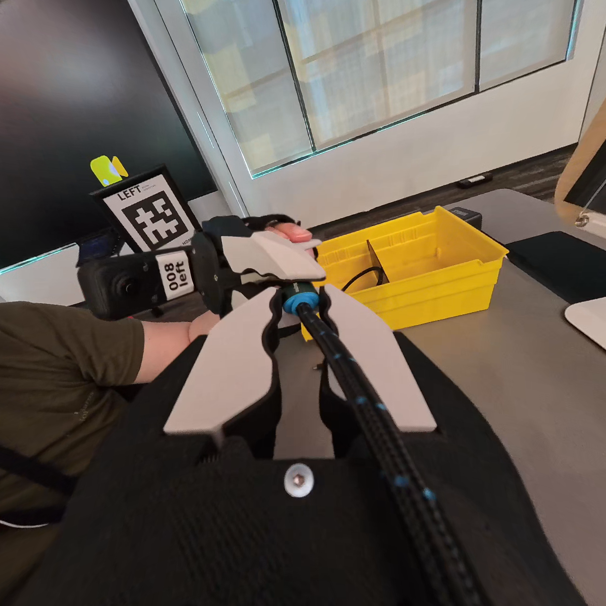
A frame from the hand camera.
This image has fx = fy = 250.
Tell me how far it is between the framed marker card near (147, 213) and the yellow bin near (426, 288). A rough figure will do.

Approximately 89 cm.

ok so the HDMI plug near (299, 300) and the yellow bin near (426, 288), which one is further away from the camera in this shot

The yellow bin.

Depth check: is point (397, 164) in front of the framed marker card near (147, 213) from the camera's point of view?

No.

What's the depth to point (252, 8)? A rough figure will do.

Approximately 205 cm.

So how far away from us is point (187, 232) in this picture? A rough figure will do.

Approximately 95 cm.

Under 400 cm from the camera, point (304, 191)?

Yes.

